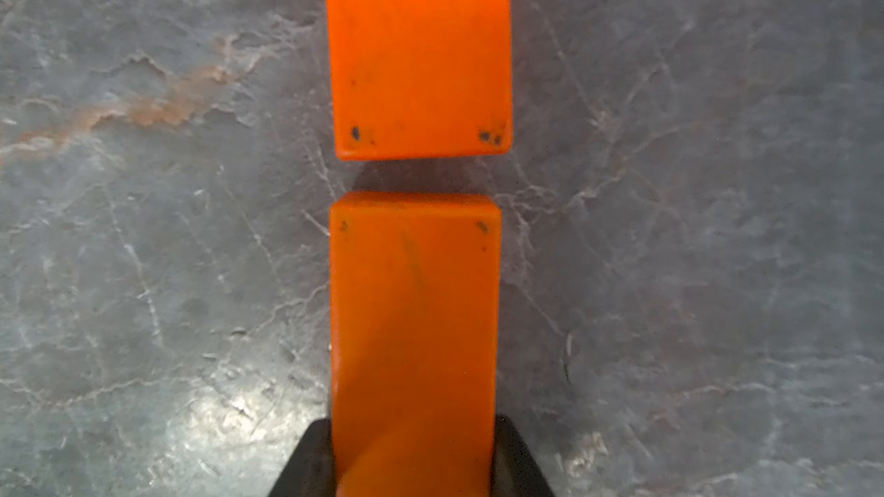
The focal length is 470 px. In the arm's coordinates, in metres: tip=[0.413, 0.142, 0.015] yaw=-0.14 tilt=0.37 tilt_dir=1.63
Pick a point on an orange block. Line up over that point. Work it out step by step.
Orange block: at (415, 336)
Spot straight below the gripper: (417, 456)
Error right in the image ≈ 0.001 m
Error up in the image ≈ 0.029 m
Image right, in the arm's axes = (cos(yaw), sin(yaw)) = (cos(-0.14), sin(-0.14)) = (0.990, -0.140)
Image up, in the arm's axes = (-sin(yaw), cos(yaw)) = (0.140, 0.990)
Move = error right × image right + error up × image up = 0.001 × (0.990, -0.140) + 0.029 × (0.140, 0.990) = (0.005, 0.029) m
Target = tip + move = (0.413, 0.142) + (0.005, 0.029) = (0.418, 0.171) m
Distance to move = √(0.005² + 0.029²) = 0.029 m
Lined up to begin with (within 0.02 m)? 0.029 ≥ 0.02, so no
